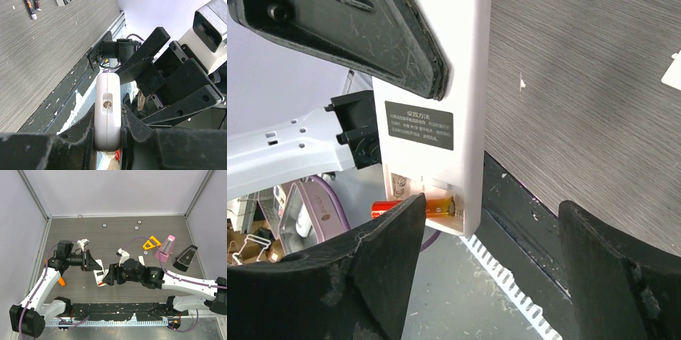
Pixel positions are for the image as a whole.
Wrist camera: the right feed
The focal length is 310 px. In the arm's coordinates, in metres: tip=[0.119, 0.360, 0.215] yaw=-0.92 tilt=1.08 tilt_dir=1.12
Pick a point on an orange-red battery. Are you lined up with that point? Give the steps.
Orange-red battery: at (439, 206)
Going straight down, the gripper lands at: (490, 205)
Gap right in the picture ≈ -0.020 m
Gap up in the picture ≈ 0.000 m
Picture right, in the arm's axes = (cos(yaw), sin(yaw)) = (cos(-0.92), sin(-0.92)) = (0.606, -0.796)
Picture up, in the arm's axes = (-sin(yaw), cos(yaw)) = (0.796, 0.606)
Move = gap right × picture right + gap up × picture up = -0.020 × (0.606, -0.796) + 0.000 × (0.796, 0.606) = (-0.012, 0.016) m
Target = tip + move = (0.119, 0.360) + (-0.012, 0.016) = (0.107, 0.376) m
Distance to move = √((-0.012)² + 0.016²) = 0.02000 m
Lined up (within 0.02 m)? 0.02000 ≥ 0.02, so no
